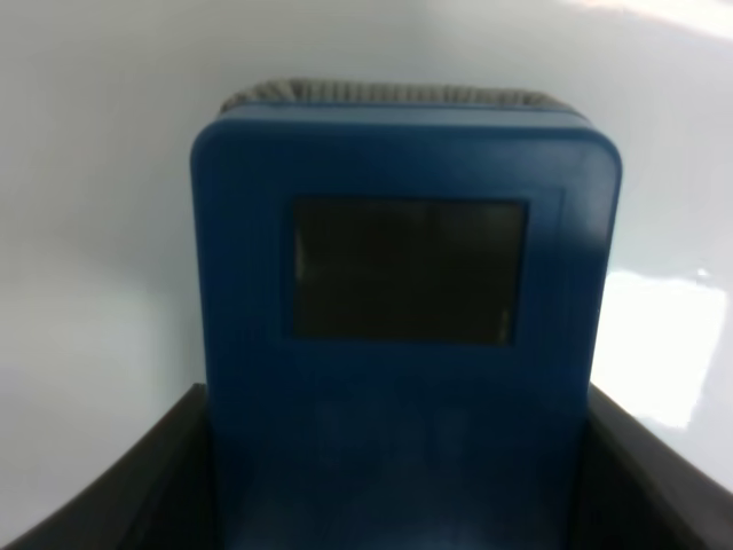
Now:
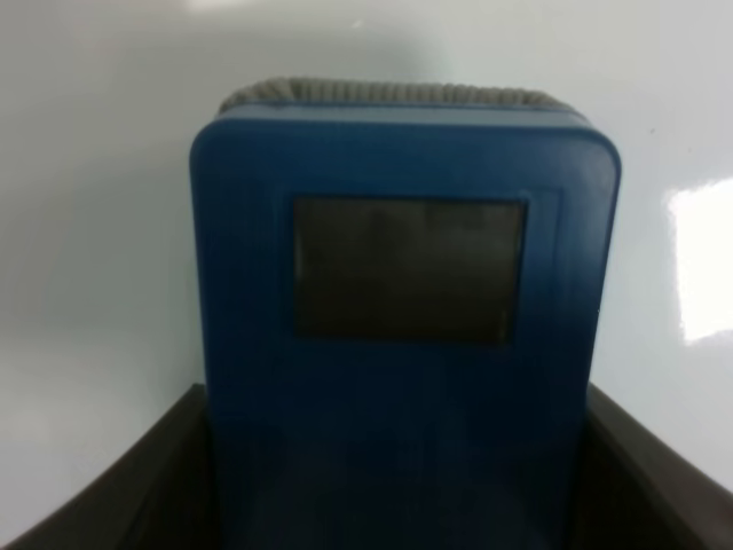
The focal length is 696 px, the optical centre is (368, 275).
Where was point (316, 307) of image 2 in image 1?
moved
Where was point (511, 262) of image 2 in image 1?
moved
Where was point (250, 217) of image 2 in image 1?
moved
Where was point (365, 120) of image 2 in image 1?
moved
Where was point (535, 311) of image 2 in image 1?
moved
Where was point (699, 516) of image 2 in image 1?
on the gripper
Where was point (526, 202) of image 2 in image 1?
moved
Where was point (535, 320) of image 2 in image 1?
moved
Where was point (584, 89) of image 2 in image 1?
out of view
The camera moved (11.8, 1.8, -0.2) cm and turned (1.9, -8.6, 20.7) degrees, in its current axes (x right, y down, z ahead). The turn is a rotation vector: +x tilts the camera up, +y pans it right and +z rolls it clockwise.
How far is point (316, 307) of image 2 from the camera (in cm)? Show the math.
Match in image 1: it moved, so can't triangulate
Depth ≈ 10.1 cm
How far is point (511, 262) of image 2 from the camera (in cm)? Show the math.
Match in image 1: it moved, so can't triangulate
Depth ≈ 9.8 cm
